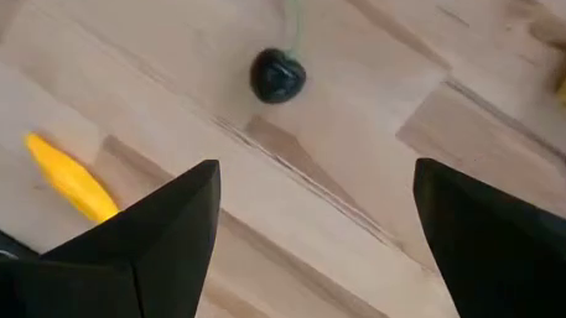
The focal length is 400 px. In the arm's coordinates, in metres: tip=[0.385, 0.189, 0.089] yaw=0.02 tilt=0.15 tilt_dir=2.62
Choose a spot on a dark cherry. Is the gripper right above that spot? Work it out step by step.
Dark cherry: at (278, 69)
Spot straight below the gripper: (331, 91)
Error right in the image: about -0.024 m
Error up in the image: about 0.014 m
Image right, in the arm's axes = (cos(yaw), sin(yaw)) = (cos(0.02), sin(0.02)) = (1.000, 0.020)
Image up, in the arm's axes = (-sin(yaw), cos(yaw)) = (-0.020, 1.000)
Move = error right * image right + error up * image up = -0.024 * (1.000, 0.020) + 0.014 * (-0.020, 1.000) = (-0.024, 0.014) m
Goal = tip + move = (0.385, 0.189) + (-0.024, 0.014) = (0.361, 0.203) m
Distance to move = sqrt((-0.024)^2 + 0.014^2) = 0.028 m
Lined up (within 0.02 m)? 0.028 >= 0.02, so no
